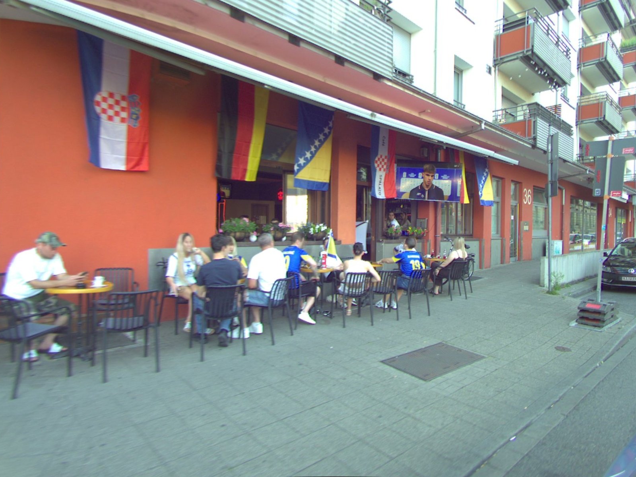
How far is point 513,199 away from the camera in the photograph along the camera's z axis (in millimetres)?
14178

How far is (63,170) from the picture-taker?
5178mm

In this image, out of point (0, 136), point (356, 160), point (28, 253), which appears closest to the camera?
point (28, 253)

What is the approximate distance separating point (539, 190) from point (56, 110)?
17.6m

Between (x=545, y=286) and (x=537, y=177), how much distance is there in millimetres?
7763

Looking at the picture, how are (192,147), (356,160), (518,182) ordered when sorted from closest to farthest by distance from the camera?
(192,147)
(356,160)
(518,182)

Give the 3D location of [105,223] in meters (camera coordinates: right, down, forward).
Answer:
(-2.83, -0.19, 5.39)

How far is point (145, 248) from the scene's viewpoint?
18.5ft

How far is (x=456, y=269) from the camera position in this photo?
26.8 ft

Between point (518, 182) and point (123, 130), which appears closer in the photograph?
point (123, 130)

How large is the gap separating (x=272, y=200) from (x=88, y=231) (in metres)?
10.4

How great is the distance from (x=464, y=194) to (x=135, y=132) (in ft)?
27.7

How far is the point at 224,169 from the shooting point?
6.14 metres

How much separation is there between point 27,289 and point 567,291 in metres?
11.0

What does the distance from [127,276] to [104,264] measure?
0.31 meters

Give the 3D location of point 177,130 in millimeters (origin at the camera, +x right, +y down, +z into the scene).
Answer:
(-2064, -1526, 5892)

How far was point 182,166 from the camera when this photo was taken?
19.5 ft

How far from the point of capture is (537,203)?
16.1 metres

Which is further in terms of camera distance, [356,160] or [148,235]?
[356,160]

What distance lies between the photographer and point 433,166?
9.77 m

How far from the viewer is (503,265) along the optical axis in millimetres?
12948

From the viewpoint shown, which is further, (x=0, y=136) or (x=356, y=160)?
(x=356, y=160)

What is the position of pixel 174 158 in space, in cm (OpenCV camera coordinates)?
(-209, -113, 586)
